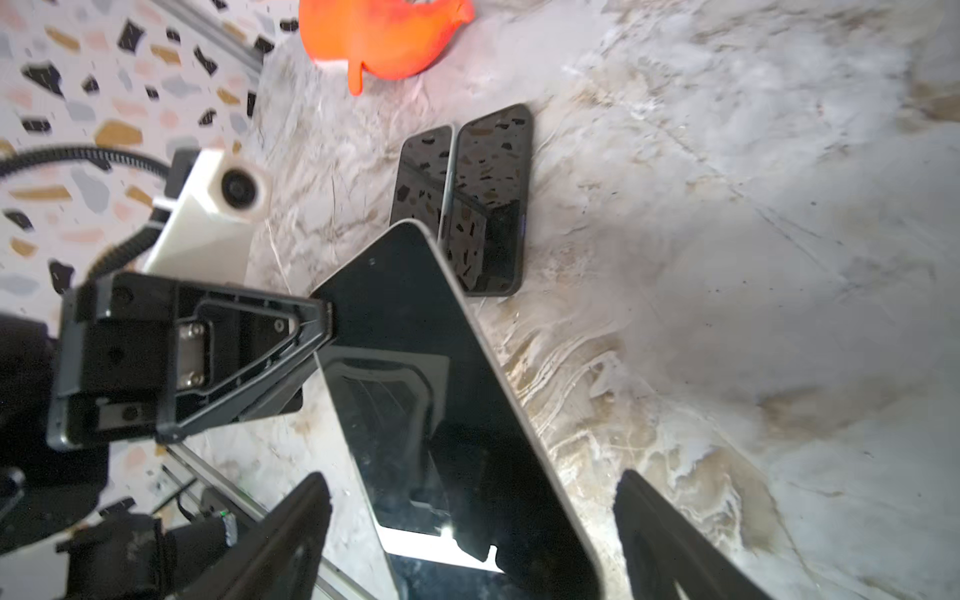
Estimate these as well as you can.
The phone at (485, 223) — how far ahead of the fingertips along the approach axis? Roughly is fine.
about 0.21 metres
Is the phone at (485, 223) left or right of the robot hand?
right
